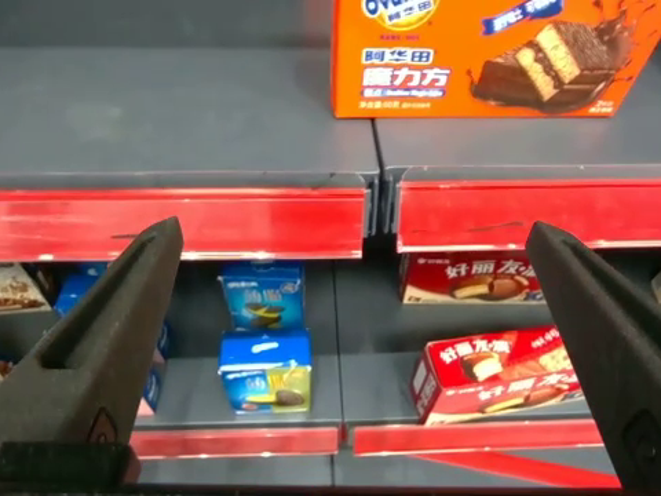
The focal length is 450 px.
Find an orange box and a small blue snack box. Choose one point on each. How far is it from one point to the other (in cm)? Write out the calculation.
Orange box: pixel (435, 57), depth: about 24.4 cm
Small blue snack box: pixel (265, 371), depth: about 47.7 cm
Gap in the image plane: about 26.9 cm
Depth gap = 47.7 - 24.4 = 23.3 cm
Distance = sqrt(gap in the image plane^2 + depth gap^2) = sqrt(26.9^2 + 23.3^2) = 35.6 cm
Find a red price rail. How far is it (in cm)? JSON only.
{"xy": [647, 178], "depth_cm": 24.1}
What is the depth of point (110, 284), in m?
0.091
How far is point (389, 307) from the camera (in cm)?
65.6
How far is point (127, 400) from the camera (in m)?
0.087
